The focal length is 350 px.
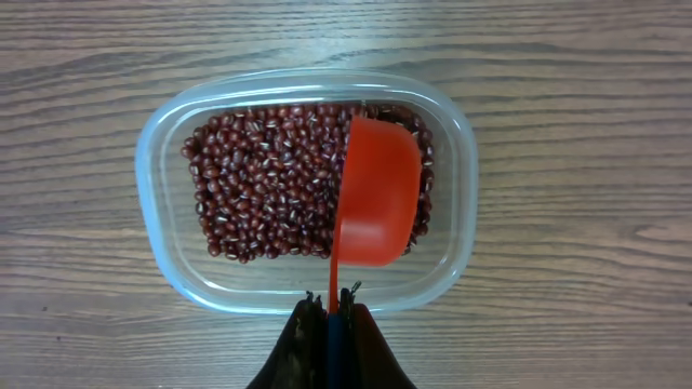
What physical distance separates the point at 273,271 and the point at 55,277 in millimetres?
166

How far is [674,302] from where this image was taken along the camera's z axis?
256 mm

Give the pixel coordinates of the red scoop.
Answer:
(377, 205)

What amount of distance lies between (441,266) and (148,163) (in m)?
0.148

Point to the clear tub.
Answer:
(162, 249)

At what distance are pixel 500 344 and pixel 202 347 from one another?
23.4 cm

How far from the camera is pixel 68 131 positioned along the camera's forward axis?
23.0cm

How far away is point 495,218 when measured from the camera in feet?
0.790

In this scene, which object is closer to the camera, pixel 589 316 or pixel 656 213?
pixel 656 213

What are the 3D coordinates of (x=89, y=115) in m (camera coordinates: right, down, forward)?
(-0.166, -0.051, 0.227)

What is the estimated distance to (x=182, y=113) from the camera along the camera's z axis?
6.13 inches

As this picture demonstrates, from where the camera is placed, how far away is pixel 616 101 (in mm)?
217

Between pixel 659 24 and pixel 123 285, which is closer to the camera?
pixel 659 24

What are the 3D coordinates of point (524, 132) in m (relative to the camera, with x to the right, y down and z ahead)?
(0.116, -0.039, 0.223)

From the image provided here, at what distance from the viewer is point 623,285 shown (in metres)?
0.253

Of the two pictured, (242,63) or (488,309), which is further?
(488,309)

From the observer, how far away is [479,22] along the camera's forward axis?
0.675 feet

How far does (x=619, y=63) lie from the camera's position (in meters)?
0.211

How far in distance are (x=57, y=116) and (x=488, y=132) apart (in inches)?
11.02
